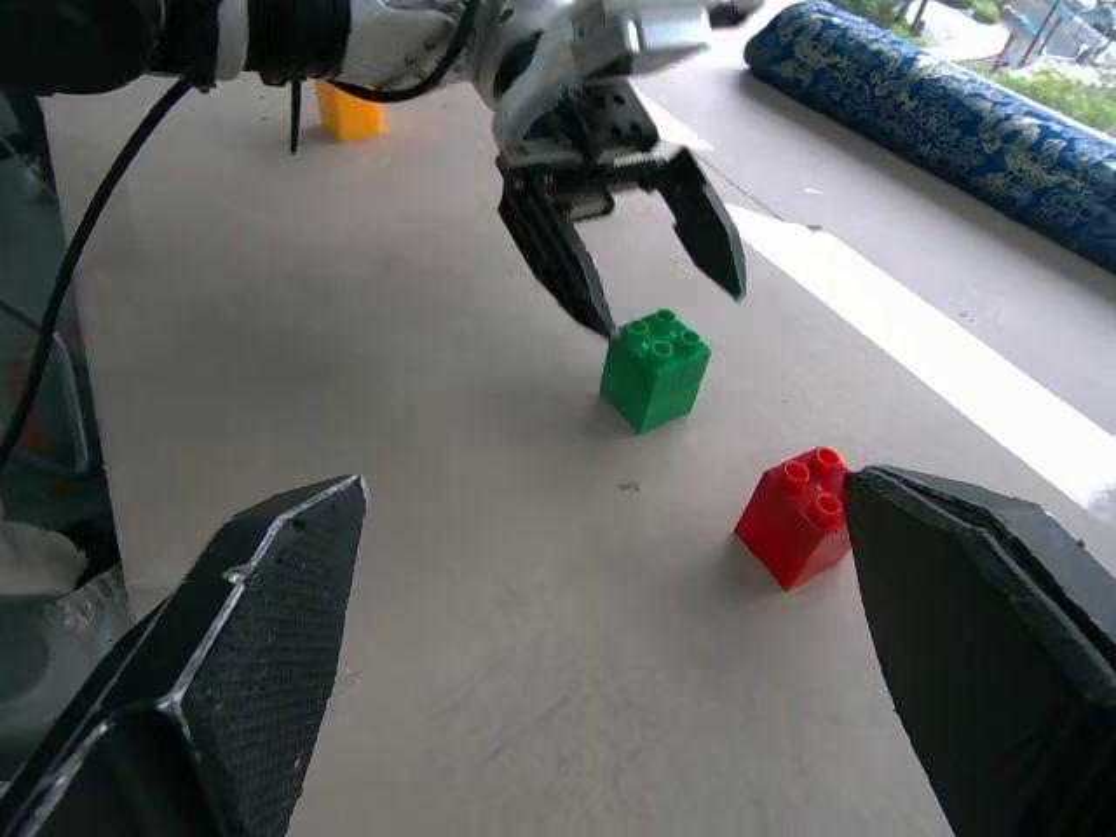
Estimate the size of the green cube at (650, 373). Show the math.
Physical size ≈ 4.6 cm
Opposite edges: (618, 410), (690, 330)
Apparent size = √((690 − 618)² + (410 − 330)²) = 108 px
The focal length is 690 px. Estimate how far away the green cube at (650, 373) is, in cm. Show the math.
Depth = focal length × physical size ÷ apparent size = 690 × 4.6 ÷ 108 = 29.4 cm
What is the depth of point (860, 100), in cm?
57.2
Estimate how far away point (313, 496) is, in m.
0.086
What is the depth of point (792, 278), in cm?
40.6
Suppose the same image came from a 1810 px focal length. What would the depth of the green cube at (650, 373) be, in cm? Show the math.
Depth = focal length × physical size ÷ apparent size = 1810 × 4.6 ÷ 108 = 77.1 cm
